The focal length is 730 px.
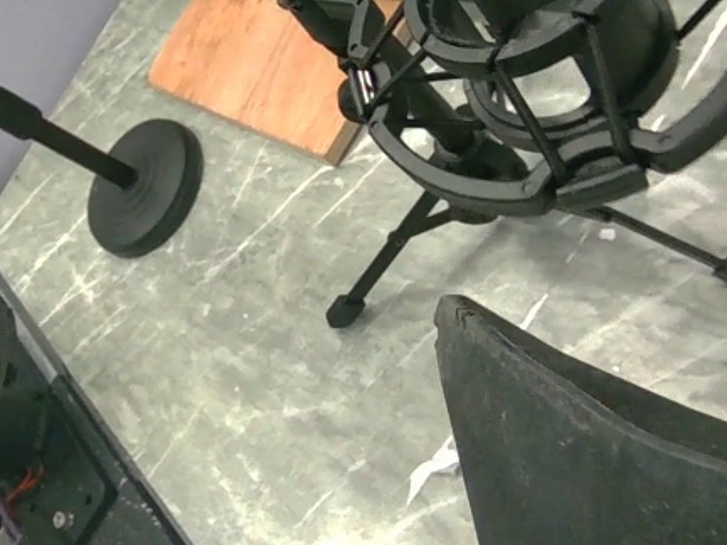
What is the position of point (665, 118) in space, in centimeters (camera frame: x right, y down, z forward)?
(13.5, -7.1, 35.2)

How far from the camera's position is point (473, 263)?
1.239ft

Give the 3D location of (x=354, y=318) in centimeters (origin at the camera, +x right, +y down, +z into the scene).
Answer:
(-0.6, 2.4, 39.5)

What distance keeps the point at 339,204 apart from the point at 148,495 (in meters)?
0.21

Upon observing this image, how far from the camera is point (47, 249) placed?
0.58 meters

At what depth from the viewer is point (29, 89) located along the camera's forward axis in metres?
0.66

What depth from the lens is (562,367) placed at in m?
0.11

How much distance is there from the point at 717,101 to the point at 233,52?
416 millimetres

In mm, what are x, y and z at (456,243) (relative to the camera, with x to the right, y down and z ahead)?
(46, -16, 387)

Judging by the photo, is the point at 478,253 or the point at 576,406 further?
the point at 478,253

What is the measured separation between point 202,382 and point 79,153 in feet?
0.59

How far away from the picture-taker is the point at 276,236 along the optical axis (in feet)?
1.48

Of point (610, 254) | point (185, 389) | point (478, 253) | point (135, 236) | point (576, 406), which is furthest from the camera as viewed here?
point (135, 236)

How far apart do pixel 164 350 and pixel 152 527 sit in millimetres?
108

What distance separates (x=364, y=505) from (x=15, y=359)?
1.065 ft

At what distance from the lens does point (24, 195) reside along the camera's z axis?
2.067 feet

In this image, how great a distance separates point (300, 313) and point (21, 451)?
0.22 m

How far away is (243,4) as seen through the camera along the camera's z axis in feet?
1.72

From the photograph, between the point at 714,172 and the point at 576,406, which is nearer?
the point at 576,406

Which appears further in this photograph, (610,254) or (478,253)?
(478,253)

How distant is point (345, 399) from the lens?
390mm

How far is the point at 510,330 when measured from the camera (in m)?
0.12

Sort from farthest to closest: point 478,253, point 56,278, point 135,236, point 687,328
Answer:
point 56,278
point 135,236
point 478,253
point 687,328
